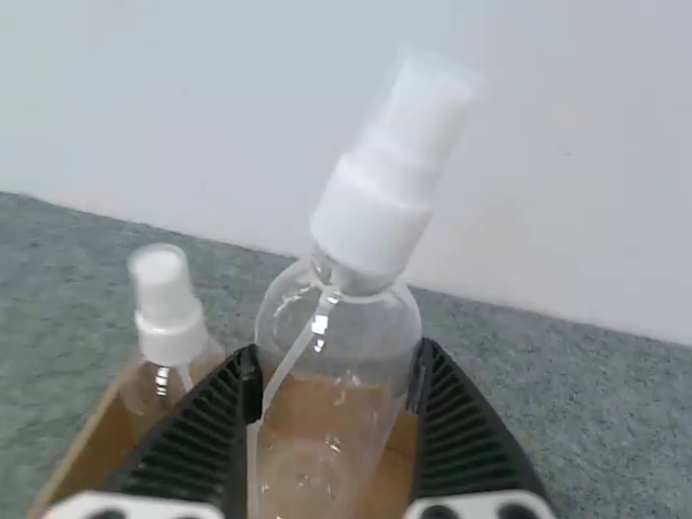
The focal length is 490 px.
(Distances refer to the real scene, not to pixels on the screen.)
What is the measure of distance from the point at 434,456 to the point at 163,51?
40.4cm

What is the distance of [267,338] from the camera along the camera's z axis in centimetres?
12.5

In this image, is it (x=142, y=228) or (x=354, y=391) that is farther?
(x=142, y=228)

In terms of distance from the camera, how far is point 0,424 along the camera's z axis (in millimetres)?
330

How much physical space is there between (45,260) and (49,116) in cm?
13.3

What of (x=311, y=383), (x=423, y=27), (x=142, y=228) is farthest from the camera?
(x=142, y=228)

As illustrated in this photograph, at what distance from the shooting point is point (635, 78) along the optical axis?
0.34 meters

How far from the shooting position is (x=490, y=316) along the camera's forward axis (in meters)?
0.46

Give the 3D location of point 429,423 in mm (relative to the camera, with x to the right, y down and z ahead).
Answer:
(15, 32, 97)

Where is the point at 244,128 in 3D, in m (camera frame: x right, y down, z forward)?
(-0.098, -0.117, 0.433)

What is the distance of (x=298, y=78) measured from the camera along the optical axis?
39.3 cm

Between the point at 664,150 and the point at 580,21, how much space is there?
122 millimetres

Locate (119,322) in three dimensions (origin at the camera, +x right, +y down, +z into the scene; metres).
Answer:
(-0.199, 0.053, 0.413)

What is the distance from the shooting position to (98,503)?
0.08 meters

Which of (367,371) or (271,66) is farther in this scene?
(271,66)

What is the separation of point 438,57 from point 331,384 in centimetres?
30.3

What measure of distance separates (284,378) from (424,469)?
1.90 inches

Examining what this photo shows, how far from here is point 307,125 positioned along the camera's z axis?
1.386 ft

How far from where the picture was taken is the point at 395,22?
346mm

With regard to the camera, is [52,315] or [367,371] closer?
[367,371]

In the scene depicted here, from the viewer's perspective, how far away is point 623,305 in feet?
1.53

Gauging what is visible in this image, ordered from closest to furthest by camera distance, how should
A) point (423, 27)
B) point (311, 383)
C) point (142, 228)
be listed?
point (311, 383), point (423, 27), point (142, 228)

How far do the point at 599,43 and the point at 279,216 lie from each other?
30.5 cm
